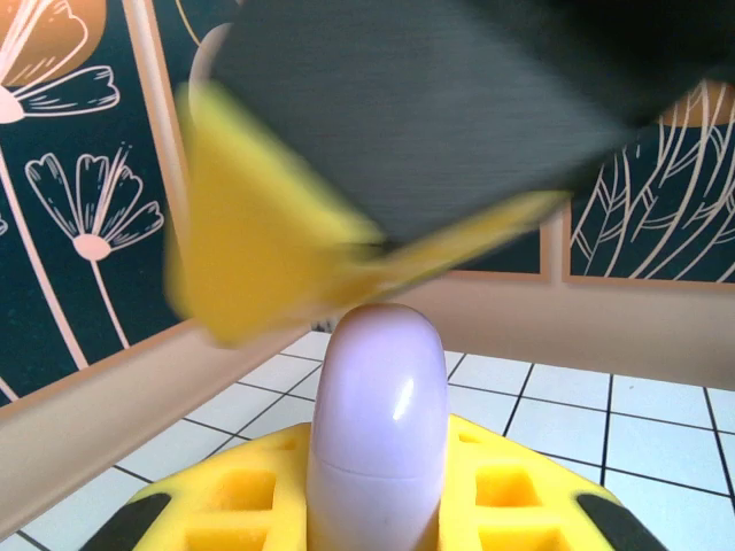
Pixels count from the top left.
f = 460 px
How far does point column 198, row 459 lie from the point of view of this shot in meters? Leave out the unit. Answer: 0.522
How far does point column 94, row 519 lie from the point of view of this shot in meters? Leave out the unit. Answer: 0.448
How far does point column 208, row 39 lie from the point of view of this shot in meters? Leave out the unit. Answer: 0.657
